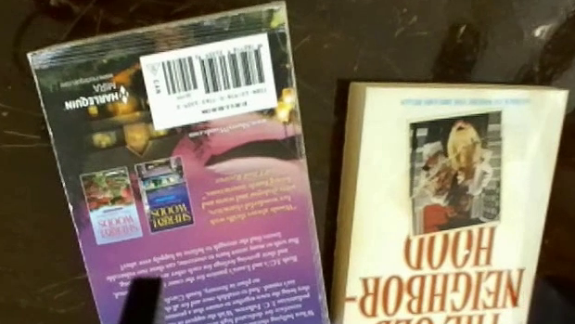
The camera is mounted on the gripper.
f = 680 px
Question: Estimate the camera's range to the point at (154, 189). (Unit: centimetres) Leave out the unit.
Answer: 29.3

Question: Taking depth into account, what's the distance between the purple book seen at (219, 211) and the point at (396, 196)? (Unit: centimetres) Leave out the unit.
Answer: 8.7

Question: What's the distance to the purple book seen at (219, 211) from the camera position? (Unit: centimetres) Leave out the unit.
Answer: 30.3

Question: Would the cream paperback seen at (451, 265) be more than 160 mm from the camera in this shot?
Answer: Yes

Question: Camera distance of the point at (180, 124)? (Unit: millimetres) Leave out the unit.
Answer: 288

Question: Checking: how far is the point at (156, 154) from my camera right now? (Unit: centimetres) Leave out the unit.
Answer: 28.9

